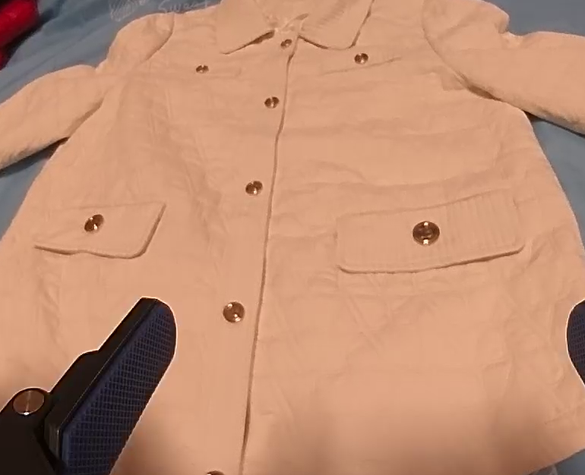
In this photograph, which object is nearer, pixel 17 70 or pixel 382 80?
pixel 382 80

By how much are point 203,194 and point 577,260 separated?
276mm

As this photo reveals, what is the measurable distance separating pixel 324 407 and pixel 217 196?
18.9cm

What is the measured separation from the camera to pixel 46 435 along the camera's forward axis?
71mm

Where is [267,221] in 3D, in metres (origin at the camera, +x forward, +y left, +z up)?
(0.343, 0.018, 0.012)

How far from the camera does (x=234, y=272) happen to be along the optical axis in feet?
1.034

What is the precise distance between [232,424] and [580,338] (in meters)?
0.203

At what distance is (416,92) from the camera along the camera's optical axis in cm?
40.4

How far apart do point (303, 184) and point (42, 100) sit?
357 millimetres

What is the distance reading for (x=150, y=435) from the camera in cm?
25.8

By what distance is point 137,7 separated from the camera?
61.3cm

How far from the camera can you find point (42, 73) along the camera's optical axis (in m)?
0.584

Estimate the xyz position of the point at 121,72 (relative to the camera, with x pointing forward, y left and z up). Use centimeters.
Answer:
(48.5, 20.0, 17.8)

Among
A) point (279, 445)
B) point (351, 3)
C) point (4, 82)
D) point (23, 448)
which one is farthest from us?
point (4, 82)

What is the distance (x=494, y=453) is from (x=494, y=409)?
1.05 inches

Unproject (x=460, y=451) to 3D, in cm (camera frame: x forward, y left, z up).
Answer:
(21.7, -8.2, -11.6)

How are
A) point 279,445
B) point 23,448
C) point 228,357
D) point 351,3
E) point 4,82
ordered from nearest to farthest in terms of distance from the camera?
point 23,448, point 279,445, point 228,357, point 351,3, point 4,82

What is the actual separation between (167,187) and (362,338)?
0.196m

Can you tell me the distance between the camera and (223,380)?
26.9 centimetres

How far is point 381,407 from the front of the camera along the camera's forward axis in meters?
0.243

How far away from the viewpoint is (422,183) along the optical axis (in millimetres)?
341

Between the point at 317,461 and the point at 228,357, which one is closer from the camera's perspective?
the point at 317,461

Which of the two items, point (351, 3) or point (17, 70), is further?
point (17, 70)
